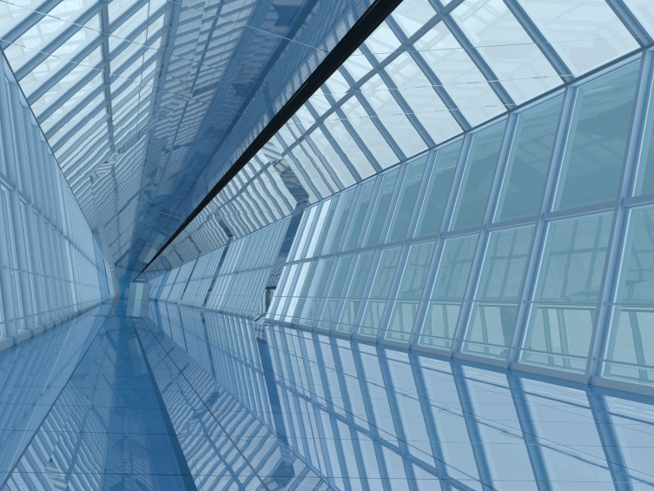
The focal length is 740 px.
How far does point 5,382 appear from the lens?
6.09 meters

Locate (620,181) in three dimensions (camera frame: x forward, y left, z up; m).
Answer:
(10.17, -3.94, 0.88)

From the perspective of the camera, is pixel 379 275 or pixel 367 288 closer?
pixel 367 288

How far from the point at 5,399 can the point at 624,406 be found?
5354 millimetres

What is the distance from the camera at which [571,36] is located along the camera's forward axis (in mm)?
9140

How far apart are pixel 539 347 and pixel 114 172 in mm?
23110

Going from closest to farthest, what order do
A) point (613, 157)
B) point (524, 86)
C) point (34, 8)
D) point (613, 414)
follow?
point (613, 414) < point (34, 8) < point (524, 86) < point (613, 157)

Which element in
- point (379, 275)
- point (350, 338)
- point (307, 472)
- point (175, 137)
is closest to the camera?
point (307, 472)

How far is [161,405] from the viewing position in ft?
17.9

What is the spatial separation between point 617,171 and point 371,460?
1669 inches

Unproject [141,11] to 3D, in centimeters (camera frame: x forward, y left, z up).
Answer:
(862, 230, 281)

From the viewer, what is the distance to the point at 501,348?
3560 centimetres

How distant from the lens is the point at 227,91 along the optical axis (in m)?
11.1

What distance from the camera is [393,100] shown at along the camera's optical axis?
11661 millimetres

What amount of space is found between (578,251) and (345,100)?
31333mm

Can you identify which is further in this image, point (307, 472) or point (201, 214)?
point (201, 214)

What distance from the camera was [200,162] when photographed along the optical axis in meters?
17.3

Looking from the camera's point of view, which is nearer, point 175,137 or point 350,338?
point 175,137

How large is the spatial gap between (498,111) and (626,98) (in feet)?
113

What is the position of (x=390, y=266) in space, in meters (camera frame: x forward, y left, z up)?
(35.50, -2.90, -0.82)

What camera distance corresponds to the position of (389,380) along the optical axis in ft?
28.0

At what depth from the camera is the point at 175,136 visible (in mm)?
15093

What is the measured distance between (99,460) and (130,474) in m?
0.30
